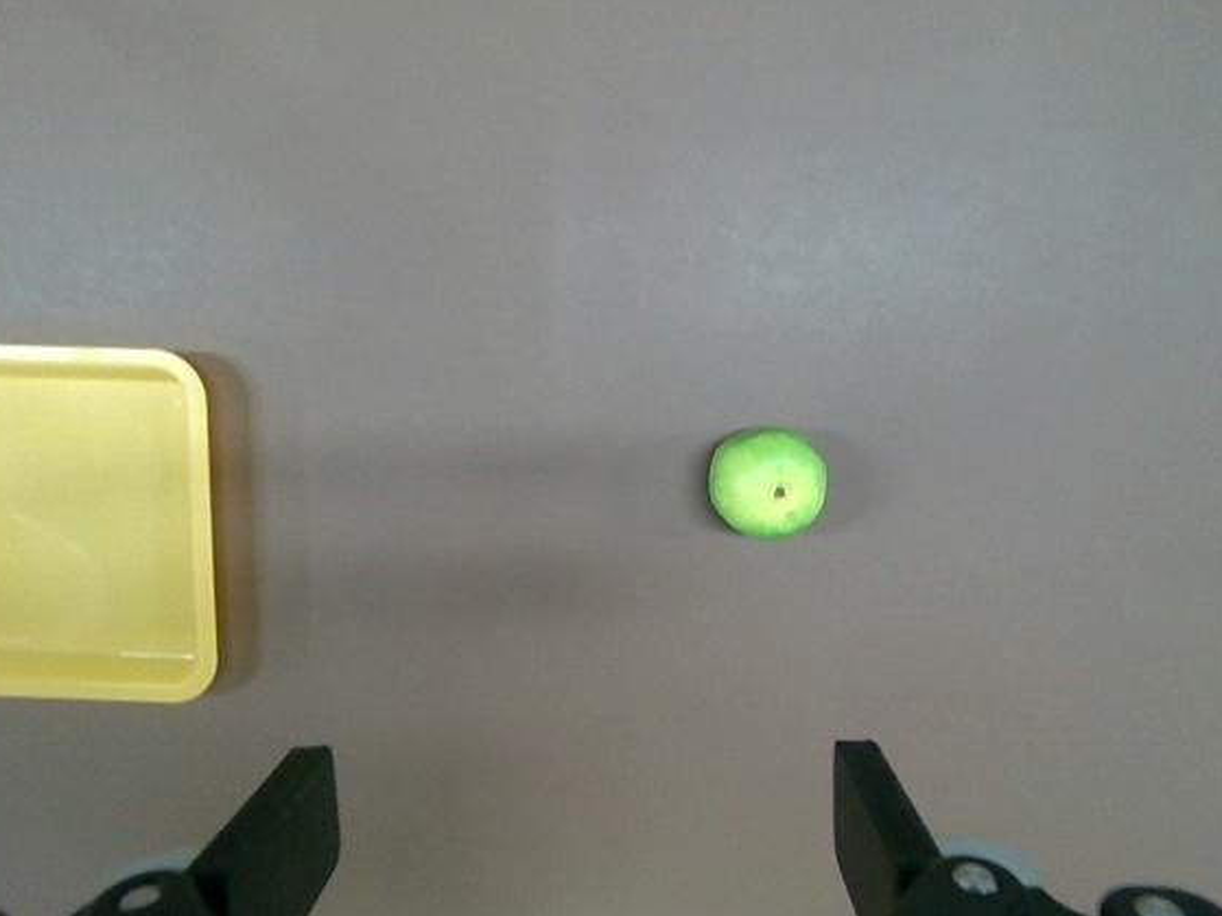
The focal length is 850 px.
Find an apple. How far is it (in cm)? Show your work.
Pixel: (768, 484)
Edges: (707, 483), (827, 483)
Size in pixels = 827 - 707 = 120 px
Actual size ≈ 7.9 cm
Depth = focal length * actual size / size in pixels = 850 * 7.9 / 120 = 56.0 cm
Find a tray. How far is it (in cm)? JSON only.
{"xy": [68, 678], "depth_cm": 63.7}
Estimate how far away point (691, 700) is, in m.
0.638
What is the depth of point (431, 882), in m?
0.670
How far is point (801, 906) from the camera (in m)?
0.657
